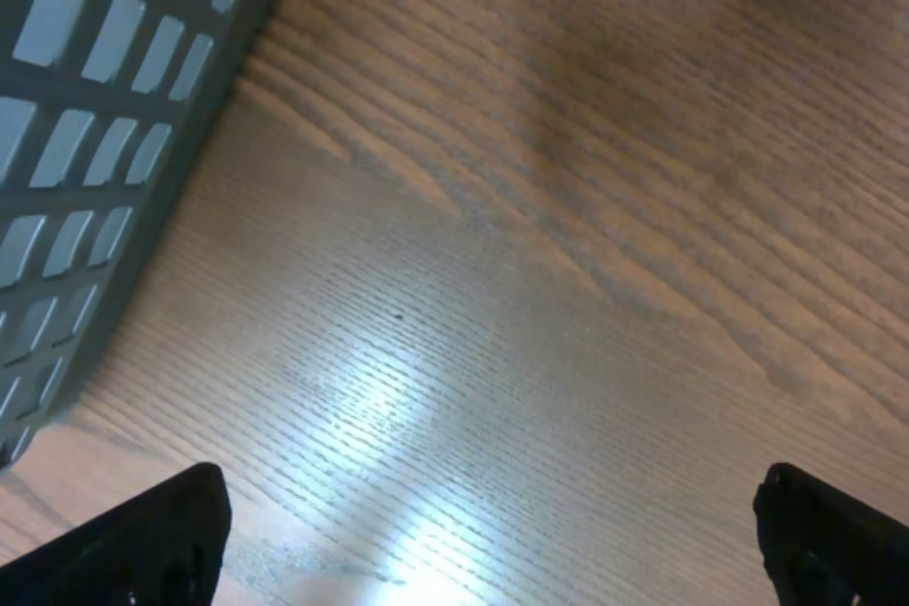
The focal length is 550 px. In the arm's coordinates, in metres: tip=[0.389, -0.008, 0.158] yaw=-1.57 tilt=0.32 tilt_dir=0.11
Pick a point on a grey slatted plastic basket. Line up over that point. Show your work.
Grey slatted plastic basket: at (88, 81)
Spot straight below the gripper: (498, 327)
Gap right in the picture ≈ -0.116 m
Gap up in the picture ≈ 0.088 m
Picture right, in the arm's axes = (cos(yaw), sin(yaw)) = (cos(-1.57), sin(-1.57)) = (0.001, -1.000)
Picture up, in the arm's axes = (-sin(yaw), cos(yaw)) = (1.000, 0.001)
Move = gap right · picture right + gap up · picture up = -0.116 · (0.001, -1.000) + 0.088 · (1.000, 0.001) = (0.088, 0.116) m
Target = tip + move = (0.389, -0.008) + (0.088, 0.116) = (0.477, 0.108) m
Distance to move = √(0.088² + 0.116²) = 0.146 m
Already lined up (within 0.02 m)? 0.146 ≥ 0.02, so no
